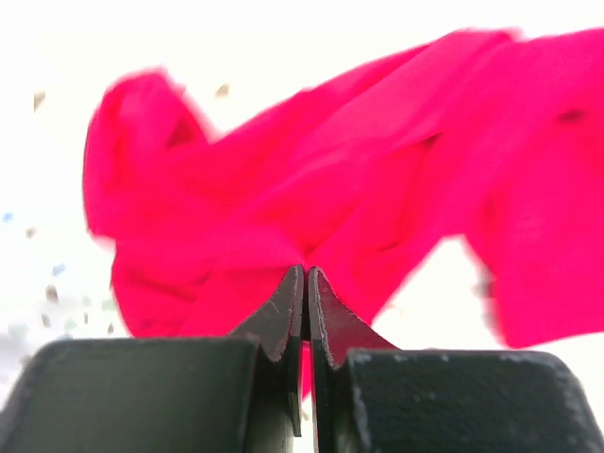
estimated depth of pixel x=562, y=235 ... 298 mm
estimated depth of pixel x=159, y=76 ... 285 mm
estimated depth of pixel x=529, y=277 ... 301 mm
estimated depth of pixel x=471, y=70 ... 276 mm
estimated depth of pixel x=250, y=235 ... 270 mm
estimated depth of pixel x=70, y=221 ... 287 mm
